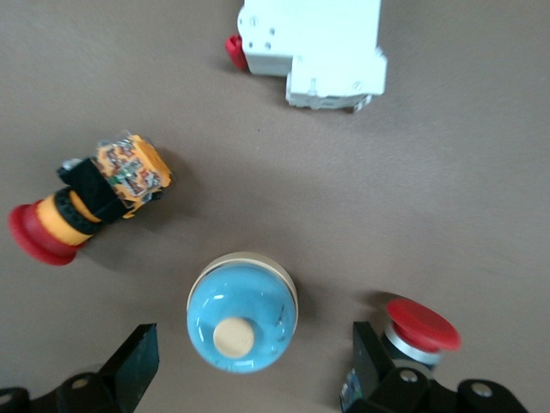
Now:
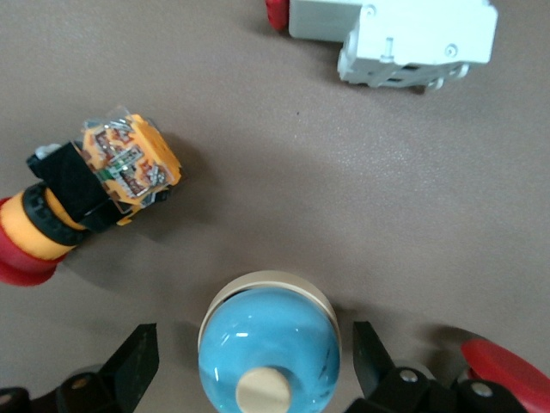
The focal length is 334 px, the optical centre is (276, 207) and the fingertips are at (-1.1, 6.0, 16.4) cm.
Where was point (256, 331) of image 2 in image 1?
[229, 293]
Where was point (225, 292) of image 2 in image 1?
[208, 268]
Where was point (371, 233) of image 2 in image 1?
[319, 220]
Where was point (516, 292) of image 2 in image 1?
[433, 263]
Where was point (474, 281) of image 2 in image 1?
[401, 256]
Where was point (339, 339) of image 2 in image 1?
[296, 301]
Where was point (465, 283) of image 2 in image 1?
[393, 257]
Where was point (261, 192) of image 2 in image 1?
[233, 191]
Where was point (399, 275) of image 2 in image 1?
[342, 253]
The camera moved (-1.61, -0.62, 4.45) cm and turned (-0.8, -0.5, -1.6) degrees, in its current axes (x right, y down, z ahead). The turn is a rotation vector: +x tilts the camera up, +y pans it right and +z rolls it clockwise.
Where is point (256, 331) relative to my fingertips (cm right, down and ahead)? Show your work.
In image 1: (229, 293)
Lens distortion: small
Corrected for the turn = (229, 293) rotated by (0.8, 0.5, 1.6) degrees = (230, 287)
Disparity in y = 287 - 331 = -44 px
Pixels from centre = 287 - 207 = 80 px
Depth = (focal length * move down - pixels from centre * move ahead) / disparity = (334 * (-0.62) - 80 * 4.45) / (-44) = (-207.08 - 356) / (-44) = -563.08 / (-44) = 12.8 cm
Right of the camera = (x - centre x) * depth / focal length = (256 - 276) * 12.8 / 334 = -0.8 cm
Down from the camera = (y - centre y) * depth / focal length = (331 - 207) * 12.8 / 334 = 4.8 cm
From the fingertips = (right, down, depth) - fingertips = (-0.8, 4.8, 12.8) - (-1.1, 6.0, 16.4) = (0.3, -1.2, -3.6) cm
Between the fingers? maybe
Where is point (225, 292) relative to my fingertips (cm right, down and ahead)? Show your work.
In image 1: (208, 268)
Lens distortion: small
Corrected for the turn = (208, 268) rotated by (0.8, 0.5, 1.6) degrees = (210, 261)
Disparity in y = 261 - 292 = -31 px
Pixels from centre = 261 - 207 = 54 px
Depth = (focal length * move down - pixels from centre * move ahead) / disparity = (334 * (-0.62) - 54 * 4.45) / (-31) = (-207.08 - 240.3) / (-31) = -447.38 / (-31) = 14.4 cm
Right of the camera = (x - centre x) * depth / focal length = (225 - 276) * 14.4 / 334 = -2.2 cm
Down from the camera = (y - centre y) * depth / focal length = (292 - 207) * 14.4 / 334 = 3.7 cm
From the fingertips = (right, down, depth) - fingertips = (-2.2, 3.7, 14.4) - (-1.1, 6.0, 16.4) = (-1.1, -2.3, -2.0) cm
Between the fingers? no
